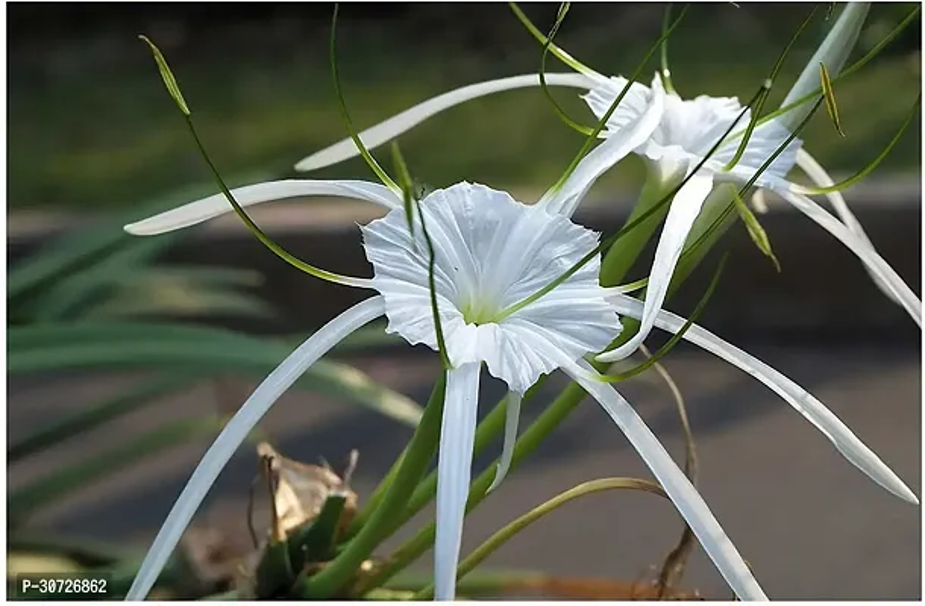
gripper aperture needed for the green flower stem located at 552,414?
12 mm.
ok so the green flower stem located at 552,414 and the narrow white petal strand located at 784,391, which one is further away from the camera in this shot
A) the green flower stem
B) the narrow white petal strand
A
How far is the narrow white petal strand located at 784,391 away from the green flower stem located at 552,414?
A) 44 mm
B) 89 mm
B
